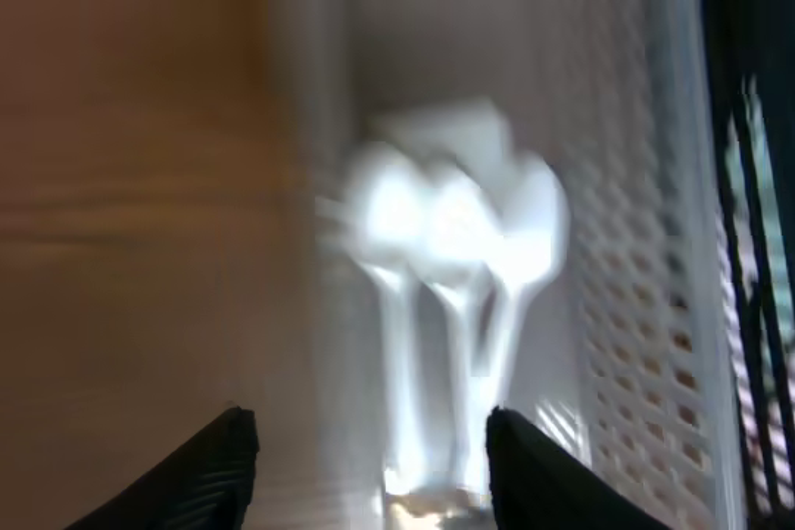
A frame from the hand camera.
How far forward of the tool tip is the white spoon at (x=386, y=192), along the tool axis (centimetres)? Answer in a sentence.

Depth-wise, along the approach, the white spoon at (x=386, y=192) lies in front of the fingers by 15.9 cm.

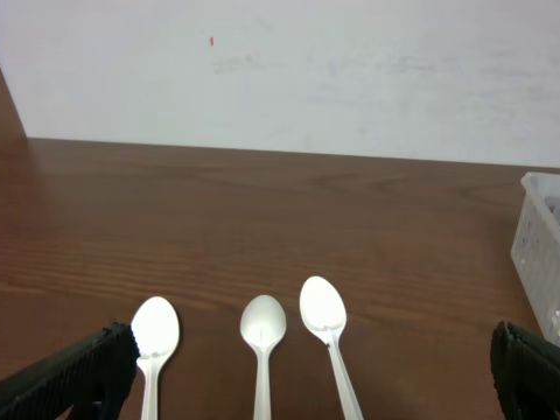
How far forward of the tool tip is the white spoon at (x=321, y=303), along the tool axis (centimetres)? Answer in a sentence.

Depth-wise, along the approach, the white spoon at (x=321, y=303) lies in front of the fingers by 18.2 cm.

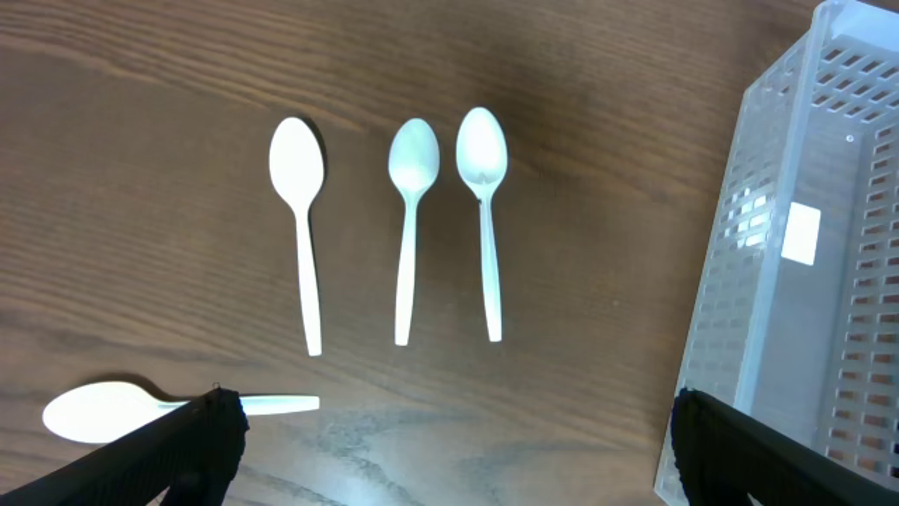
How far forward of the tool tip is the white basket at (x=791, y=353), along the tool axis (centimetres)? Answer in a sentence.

Depth-wise, along the approach, the white basket at (x=791, y=353) lies in front of the fingers by 19.2 cm.

